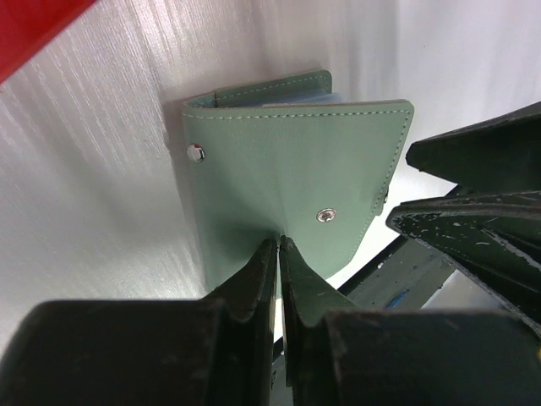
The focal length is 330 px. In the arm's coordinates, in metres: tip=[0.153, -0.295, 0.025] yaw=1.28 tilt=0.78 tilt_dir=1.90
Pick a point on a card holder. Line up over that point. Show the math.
Card holder: at (276, 169)
Spot straight below the gripper: (255, 231)
Gap right in the picture ≈ -0.005 m (as if seen from straight overhead; perspective puts the point's pixel right of the landing spot)
Gap up in the picture ≈ 0.039 m
Picture right, in the arm's axes = (cos(yaw), sin(yaw)) = (cos(1.28), sin(1.28)) = (0.287, 0.958)
Picture up, in the arm's axes = (-sin(yaw), cos(yaw)) = (-0.958, 0.287)
Move = gap right × picture right + gap up × picture up = -0.005 × (0.287, 0.958) + 0.039 × (-0.958, 0.287) = (-0.039, 0.006) m
Target = tip + move = (0.153, -0.295) + (-0.039, 0.006) = (0.114, -0.289) m
Length of the move = √((-0.039)² + 0.006²) = 0.039 m
Lined up before moving (within 0.02 m)? 0.039 ≥ 0.02, so no
